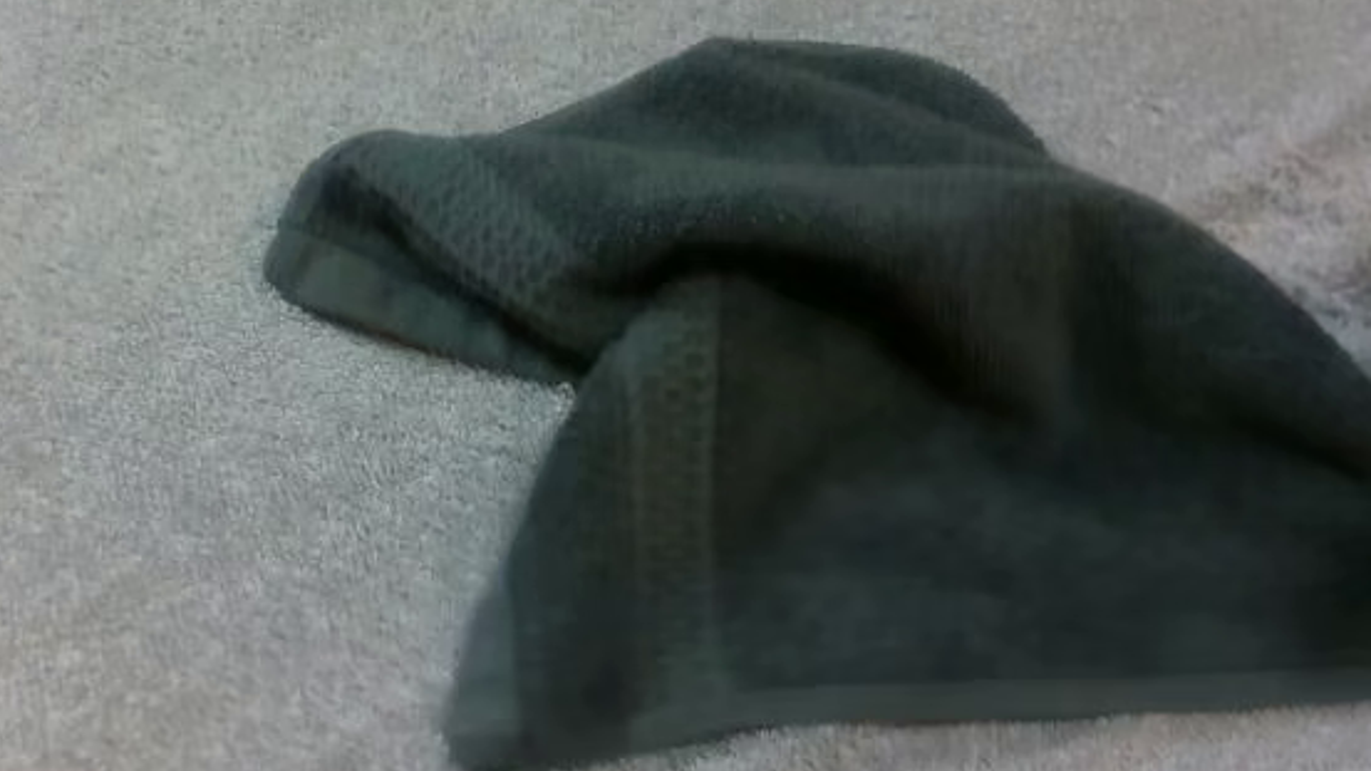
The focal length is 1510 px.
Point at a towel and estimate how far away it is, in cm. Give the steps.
Position in the image: (876, 430)
Opposite edges: (793, 43), (852, 722)
Size in pixels = sqrt((852 - 793)^2 + (722 - 43)^2) = 682 px
Physical size ≈ 18.4 cm
Depth = focal length * physical size / size in pixels = 1510 * 18.4 / 682 = 40.7 cm
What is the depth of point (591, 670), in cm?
34.2
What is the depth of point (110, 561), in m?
0.33
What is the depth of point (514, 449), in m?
0.36
